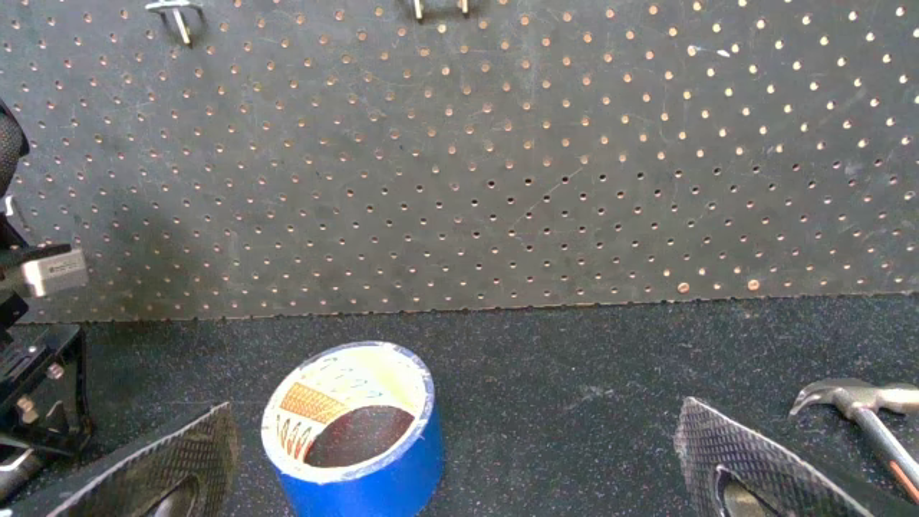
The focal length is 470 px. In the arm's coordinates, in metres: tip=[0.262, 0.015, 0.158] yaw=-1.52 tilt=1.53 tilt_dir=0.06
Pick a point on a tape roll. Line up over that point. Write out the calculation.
Tape roll: pixel (352, 428)
Going straight down, the gripper lands: below the picture
Offset right in the picture ≈ -0.081 m
Offset up in the picture ≈ 0.124 m
Picture right, in the arm's axes = (cos(yaw), sin(yaw)) = (cos(-1.52), sin(-1.52)) = (0.051, -0.999)
Picture up, in the arm's axes = (-sin(yaw), cos(yaw)) = (0.999, 0.051)
Move = offset right × picture right + offset up × picture up = -0.081 × (0.051, -0.999) + 0.124 × (0.999, 0.051) = (0.120, 0.087) m
Target = tip + move = (0.262, 0.015) + (0.120, 0.087) = (0.382, 0.102) m
Length of the move = √(0.120² + 0.087²) = 0.148 m
Lined up already (within 0.02 m)? 0.148 ≥ 0.02, so no
